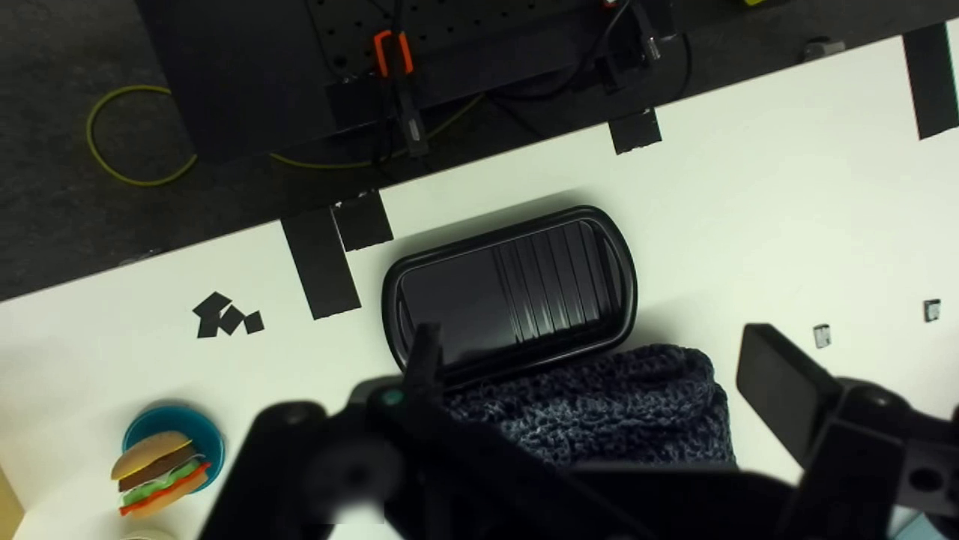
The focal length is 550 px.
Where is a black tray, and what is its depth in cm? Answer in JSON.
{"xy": [524, 289], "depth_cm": 57.8}
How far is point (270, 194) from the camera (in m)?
1.332
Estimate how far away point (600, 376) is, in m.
0.552
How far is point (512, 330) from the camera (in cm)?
58.7
